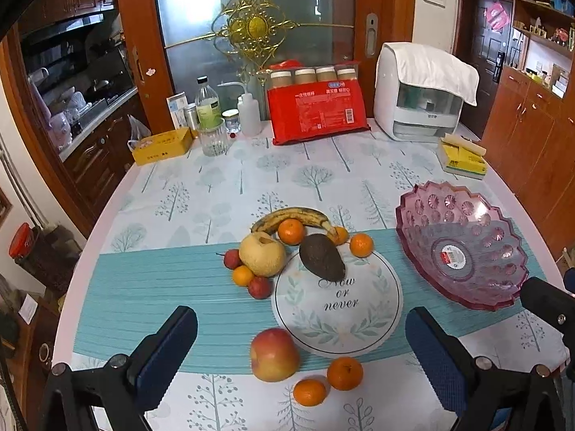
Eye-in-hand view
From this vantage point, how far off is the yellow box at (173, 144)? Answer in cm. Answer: 61.8cm.
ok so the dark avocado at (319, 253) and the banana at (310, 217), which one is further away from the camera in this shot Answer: I'd go with the banana.
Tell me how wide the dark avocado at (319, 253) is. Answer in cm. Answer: Maybe 5.3cm.
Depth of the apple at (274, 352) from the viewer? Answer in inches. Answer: 10.1in or so.
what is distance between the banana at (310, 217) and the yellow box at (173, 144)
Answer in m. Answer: 0.488m
